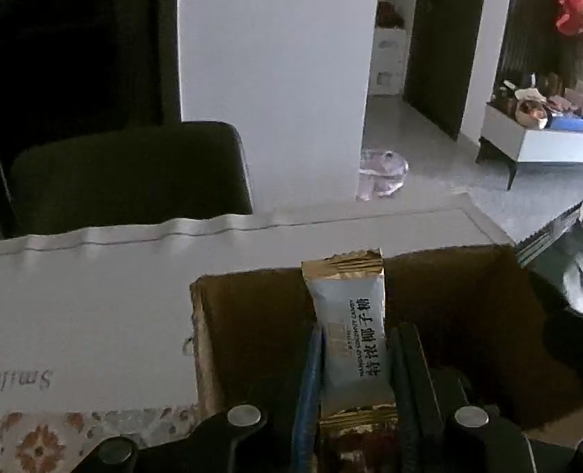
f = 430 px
Input: is the point at <350, 62> more distant from the lens than the point at <97, 438>
Return a boolean.
Output: True
Input: The point at <350, 62> is how far from the point at <97, 438>? (Unit: cm)
Output: 124 centimeters.
Input: In this image, which is closer: the point at <268, 289> or the point at <464, 135>?
Output: The point at <268, 289>.
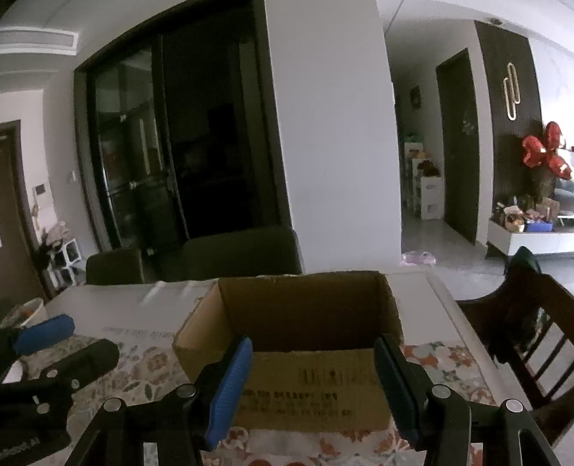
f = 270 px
Input: is the point at <108, 131> more distant from the lens than the point at <345, 116>
Return a boolean.
Output: True
Input: The point at <160, 217> is how far from the point at <110, 229>? (Unit: cm)
Output: 53 centimeters.
Input: In this image, which is closer: the point at <424, 248> or the point at <519, 179>?
Output: The point at <519, 179>.
